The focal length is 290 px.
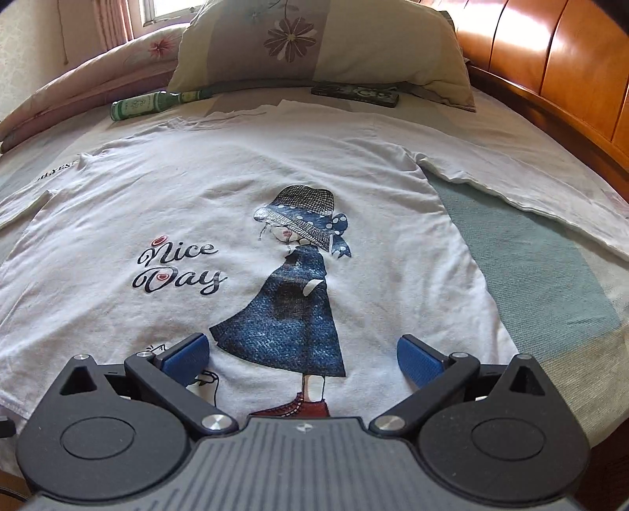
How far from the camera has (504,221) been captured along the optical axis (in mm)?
211

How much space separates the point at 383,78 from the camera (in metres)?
0.49

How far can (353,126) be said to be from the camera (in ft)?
1.13

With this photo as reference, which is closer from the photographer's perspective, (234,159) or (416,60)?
(234,159)

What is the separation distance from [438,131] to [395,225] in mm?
233

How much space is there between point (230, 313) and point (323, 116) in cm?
32.9

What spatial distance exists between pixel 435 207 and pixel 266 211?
138 millimetres

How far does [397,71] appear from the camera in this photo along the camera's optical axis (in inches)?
18.45

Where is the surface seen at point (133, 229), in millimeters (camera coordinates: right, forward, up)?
(-147, 220, 35)

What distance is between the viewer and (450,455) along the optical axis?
0.142ft

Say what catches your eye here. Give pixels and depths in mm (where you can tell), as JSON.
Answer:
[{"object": "flowered pillow", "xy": [314, 43], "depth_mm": 454}, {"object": "green bottle", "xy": [153, 103], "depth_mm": 492}, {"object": "wooden headboard", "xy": [550, 67]}, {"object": "dark flat case", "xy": [355, 93], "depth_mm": 463}]

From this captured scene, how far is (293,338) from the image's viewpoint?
15.3cm

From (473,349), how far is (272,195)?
18.9 centimetres

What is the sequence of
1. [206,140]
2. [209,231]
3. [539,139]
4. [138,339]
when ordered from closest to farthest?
[138,339], [209,231], [206,140], [539,139]

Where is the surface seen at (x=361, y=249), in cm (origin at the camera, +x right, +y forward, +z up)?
(3.9, 19.6, 1.4)

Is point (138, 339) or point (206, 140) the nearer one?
point (138, 339)

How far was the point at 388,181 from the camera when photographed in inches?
9.77

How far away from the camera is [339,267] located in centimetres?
18.6
